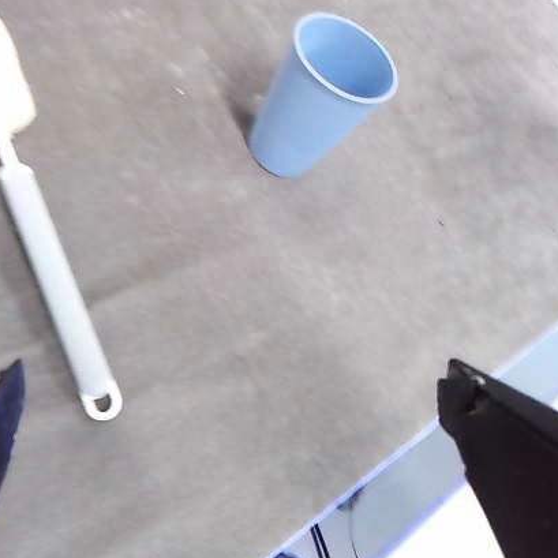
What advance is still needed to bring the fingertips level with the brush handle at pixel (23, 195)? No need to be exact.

25cm.

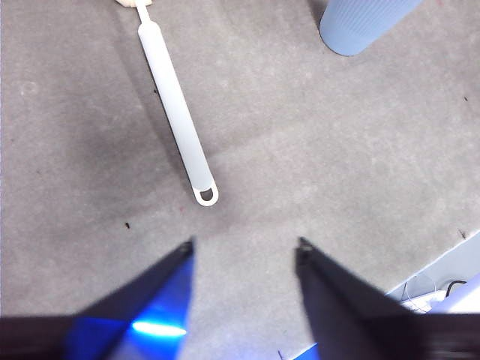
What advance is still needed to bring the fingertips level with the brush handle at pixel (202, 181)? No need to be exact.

15cm.

